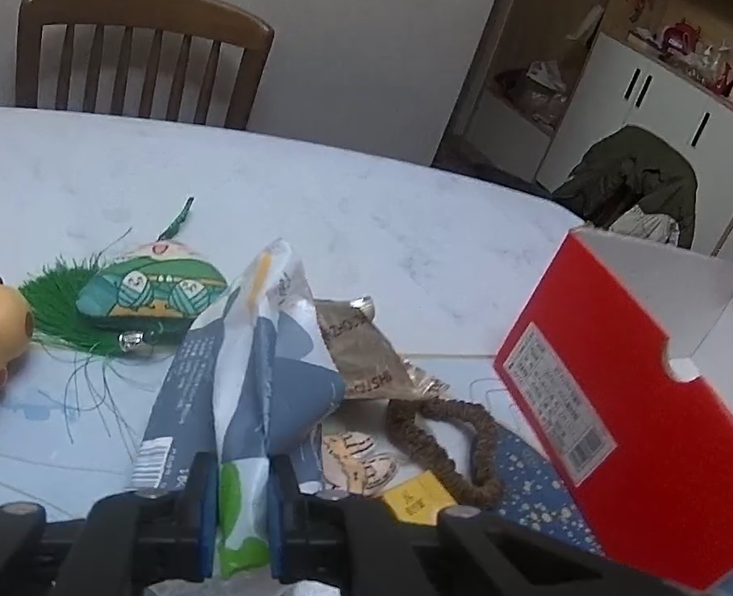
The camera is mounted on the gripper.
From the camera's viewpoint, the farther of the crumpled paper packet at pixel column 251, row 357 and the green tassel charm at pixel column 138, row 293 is the green tassel charm.
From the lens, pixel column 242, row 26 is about 95.6 centimetres away.
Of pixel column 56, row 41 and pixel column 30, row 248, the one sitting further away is pixel column 56, row 41.
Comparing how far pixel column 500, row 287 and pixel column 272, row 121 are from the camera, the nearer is pixel column 500, row 287.
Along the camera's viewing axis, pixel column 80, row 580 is 6.5 centimetres out.
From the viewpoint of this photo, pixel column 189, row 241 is 38.5 centimetres away.
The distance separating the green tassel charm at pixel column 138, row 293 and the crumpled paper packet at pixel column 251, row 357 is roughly 14.6 centimetres.
